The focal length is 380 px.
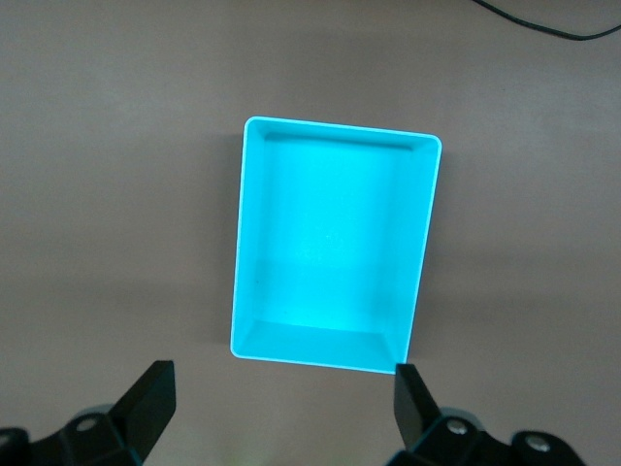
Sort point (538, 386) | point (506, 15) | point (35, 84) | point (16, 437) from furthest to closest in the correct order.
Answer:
point (538, 386) → point (35, 84) → point (506, 15) → point (16, 437)

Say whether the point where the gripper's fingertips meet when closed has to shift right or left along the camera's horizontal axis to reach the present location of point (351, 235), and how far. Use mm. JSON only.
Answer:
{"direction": "right", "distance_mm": 70}

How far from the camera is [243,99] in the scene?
0.543 m

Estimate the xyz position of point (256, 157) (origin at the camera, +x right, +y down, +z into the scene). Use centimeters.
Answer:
(-7.6, -10.3, 50.6)

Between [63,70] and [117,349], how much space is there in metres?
0.439

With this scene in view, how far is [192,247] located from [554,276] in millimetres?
563

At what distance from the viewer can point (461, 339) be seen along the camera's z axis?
0.598 m

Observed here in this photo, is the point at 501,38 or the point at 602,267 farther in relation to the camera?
the point at 602,267

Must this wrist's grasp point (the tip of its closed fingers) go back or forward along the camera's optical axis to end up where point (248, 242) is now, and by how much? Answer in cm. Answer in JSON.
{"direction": "forward", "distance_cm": 35.3}

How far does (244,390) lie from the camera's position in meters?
0.628

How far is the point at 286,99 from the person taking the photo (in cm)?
54.1

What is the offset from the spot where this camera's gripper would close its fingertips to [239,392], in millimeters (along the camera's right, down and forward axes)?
(-113, 206, 465)

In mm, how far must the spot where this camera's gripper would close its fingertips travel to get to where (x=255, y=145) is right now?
380

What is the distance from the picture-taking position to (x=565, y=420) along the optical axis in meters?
0.619

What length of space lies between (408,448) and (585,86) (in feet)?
1.982

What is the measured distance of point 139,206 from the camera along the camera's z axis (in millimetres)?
576

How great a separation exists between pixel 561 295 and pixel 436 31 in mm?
440

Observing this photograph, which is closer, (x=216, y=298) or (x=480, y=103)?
(x=480, y=103)

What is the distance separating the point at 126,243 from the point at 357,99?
1.364 ft

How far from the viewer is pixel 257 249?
0.571 metres

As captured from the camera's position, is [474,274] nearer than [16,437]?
No

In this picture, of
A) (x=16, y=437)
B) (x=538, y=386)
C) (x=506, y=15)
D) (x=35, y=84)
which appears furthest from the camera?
(x=538, y=386)

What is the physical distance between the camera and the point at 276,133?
53.4cm

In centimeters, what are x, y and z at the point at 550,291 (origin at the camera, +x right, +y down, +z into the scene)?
(37.1, 8.9, 58.1)

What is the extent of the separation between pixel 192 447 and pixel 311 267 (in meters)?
0.389

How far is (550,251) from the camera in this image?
1.868 feet

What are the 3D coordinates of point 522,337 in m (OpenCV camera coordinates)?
(0.335, 0.164, 0.595)
